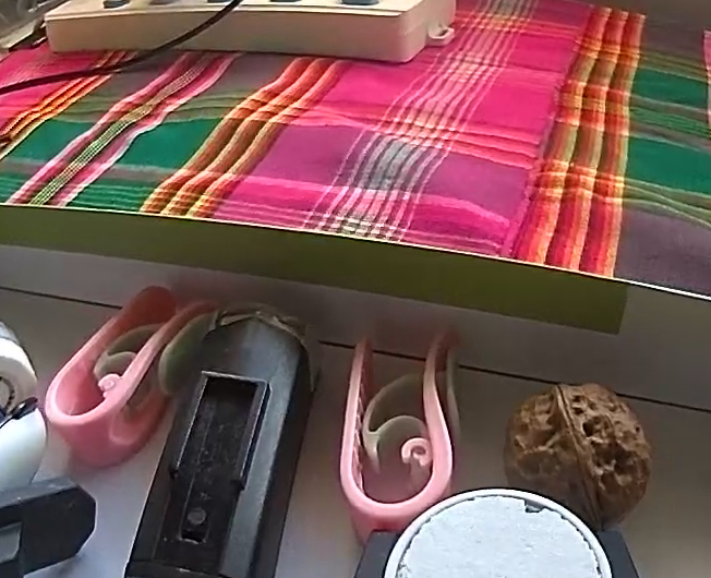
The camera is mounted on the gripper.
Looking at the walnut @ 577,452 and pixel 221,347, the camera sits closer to the walnut @ 577,452.
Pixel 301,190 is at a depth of 227 mm.
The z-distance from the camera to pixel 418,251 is 139 mm.
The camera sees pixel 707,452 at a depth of 132 mm.
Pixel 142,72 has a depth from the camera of 335 mm.
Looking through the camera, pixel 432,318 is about 146 mm away.
